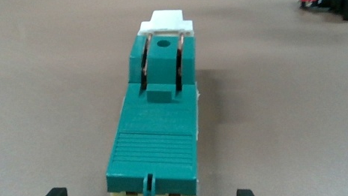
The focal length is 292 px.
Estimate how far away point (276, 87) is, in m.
0.231
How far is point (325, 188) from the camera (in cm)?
16.1
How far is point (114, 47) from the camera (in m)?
0.281
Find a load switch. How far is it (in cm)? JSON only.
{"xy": [156, 132], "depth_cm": 15.4}
